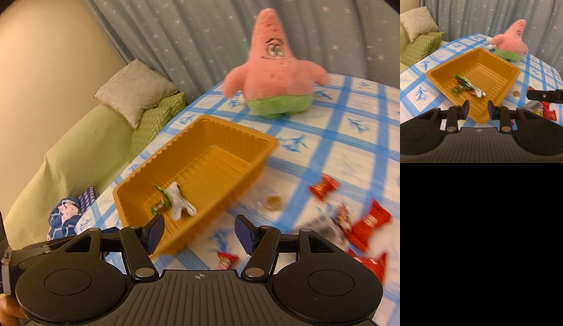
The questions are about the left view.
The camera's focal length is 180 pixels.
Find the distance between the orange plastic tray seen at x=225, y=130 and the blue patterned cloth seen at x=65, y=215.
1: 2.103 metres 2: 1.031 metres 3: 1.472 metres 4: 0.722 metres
2
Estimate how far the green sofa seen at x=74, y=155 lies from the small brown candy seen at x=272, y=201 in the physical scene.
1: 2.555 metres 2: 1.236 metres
2
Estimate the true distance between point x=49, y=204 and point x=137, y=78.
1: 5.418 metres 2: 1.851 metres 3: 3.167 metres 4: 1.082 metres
4
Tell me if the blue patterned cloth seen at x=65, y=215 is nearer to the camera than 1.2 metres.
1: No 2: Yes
2
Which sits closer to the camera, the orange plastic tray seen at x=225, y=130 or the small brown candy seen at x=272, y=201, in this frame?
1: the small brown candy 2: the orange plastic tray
1
